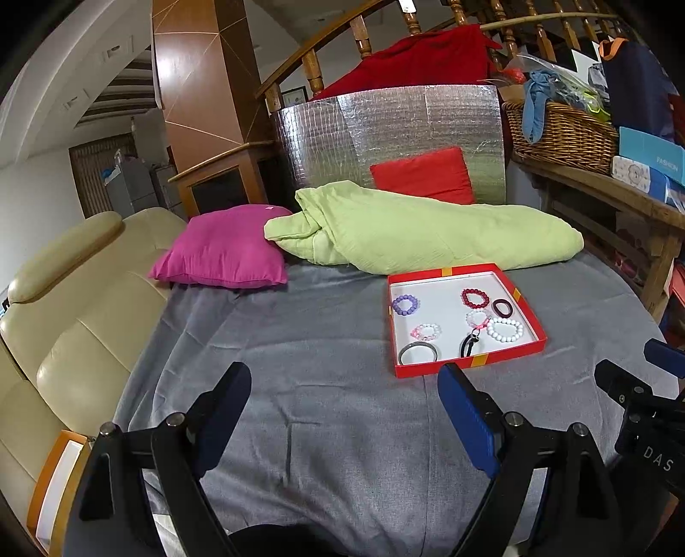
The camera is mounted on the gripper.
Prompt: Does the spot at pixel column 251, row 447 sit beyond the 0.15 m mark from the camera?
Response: Yes.

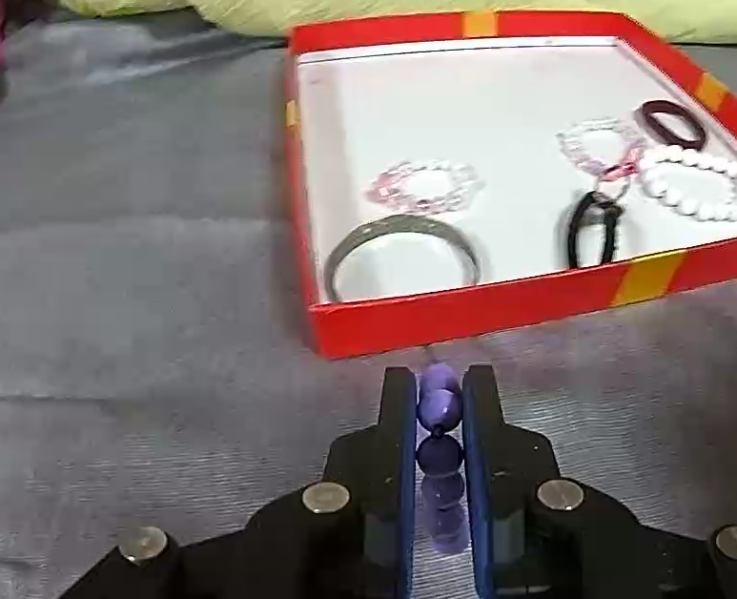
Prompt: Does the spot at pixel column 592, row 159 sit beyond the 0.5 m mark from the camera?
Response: No.

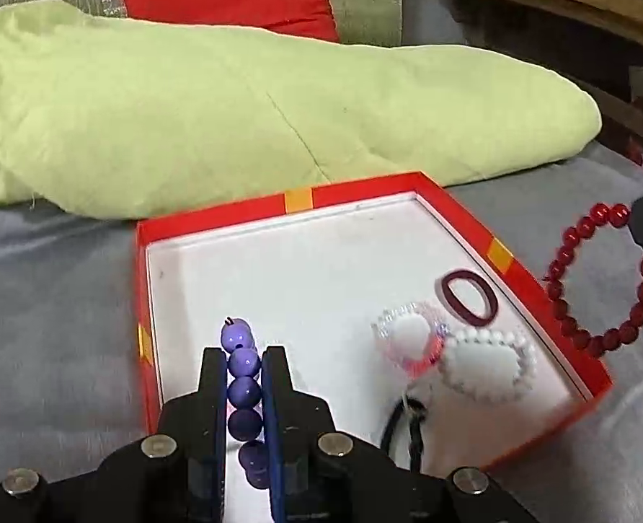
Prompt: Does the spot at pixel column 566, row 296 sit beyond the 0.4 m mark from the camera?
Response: No.

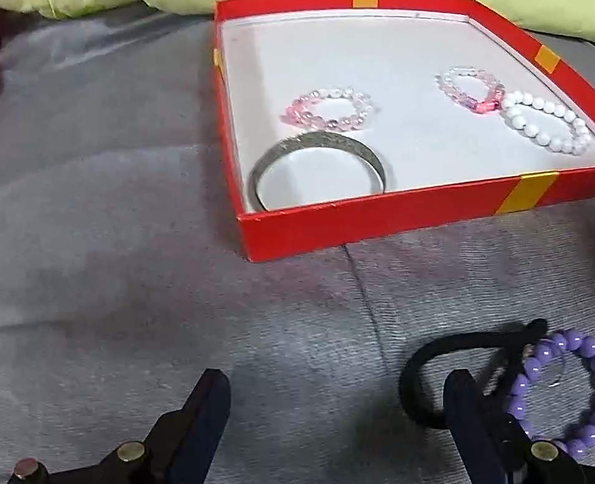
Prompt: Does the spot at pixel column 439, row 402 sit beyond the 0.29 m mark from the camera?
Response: No.

